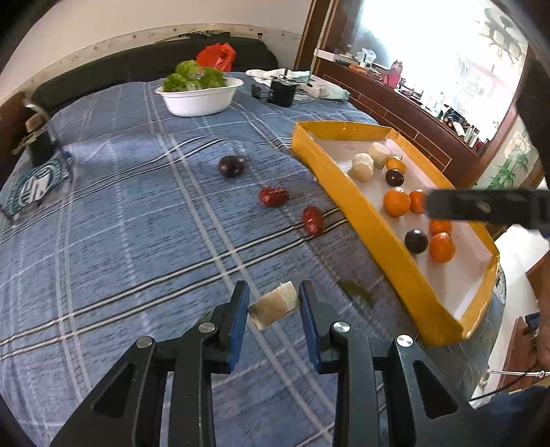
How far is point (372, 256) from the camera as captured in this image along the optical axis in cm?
19.6

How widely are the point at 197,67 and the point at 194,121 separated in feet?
0.363

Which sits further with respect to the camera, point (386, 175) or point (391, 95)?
point (391, 95)

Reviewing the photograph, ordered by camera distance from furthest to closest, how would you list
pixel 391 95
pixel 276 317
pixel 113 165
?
pixel 391 95
pixel 113 165
pixel 276 317

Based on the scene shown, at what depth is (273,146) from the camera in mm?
285

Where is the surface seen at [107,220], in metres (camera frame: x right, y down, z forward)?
(-0.164, -0.011, 0.160)

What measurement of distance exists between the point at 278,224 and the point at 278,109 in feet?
0.966

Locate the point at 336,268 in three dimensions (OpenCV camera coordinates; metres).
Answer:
(0.055, 0.033, 0.181)

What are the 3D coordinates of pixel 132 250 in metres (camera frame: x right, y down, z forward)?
(-0.122, 0.016, 0.152)

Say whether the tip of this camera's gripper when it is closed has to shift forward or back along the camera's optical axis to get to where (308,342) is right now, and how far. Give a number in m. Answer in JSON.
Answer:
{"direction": "back", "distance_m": 0.047}

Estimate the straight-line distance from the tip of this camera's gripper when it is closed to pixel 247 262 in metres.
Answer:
0.046

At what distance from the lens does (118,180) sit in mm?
193

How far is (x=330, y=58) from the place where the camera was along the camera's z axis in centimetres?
94.9

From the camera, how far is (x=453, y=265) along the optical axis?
0.207 metres

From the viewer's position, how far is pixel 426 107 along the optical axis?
0.708 m

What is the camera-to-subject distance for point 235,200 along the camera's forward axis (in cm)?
20.9

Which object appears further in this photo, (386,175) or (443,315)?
(386,175)

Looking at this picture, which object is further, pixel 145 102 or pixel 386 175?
pixel 145 102

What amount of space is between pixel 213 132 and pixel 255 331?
0.877 ft

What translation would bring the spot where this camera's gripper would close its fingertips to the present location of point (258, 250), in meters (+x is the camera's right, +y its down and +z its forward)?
(-0.013, -0.019, 0.048)

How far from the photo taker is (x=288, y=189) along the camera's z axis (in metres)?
0.234

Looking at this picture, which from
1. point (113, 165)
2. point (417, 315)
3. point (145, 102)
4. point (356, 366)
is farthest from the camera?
point (145, 102)

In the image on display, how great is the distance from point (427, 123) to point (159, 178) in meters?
1.061

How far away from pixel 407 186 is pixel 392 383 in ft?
1.044

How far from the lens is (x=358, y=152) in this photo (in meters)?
0.312

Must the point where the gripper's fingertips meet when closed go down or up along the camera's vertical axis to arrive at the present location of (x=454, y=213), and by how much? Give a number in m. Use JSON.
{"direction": "up", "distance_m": 0.045}

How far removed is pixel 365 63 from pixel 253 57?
0.770 m
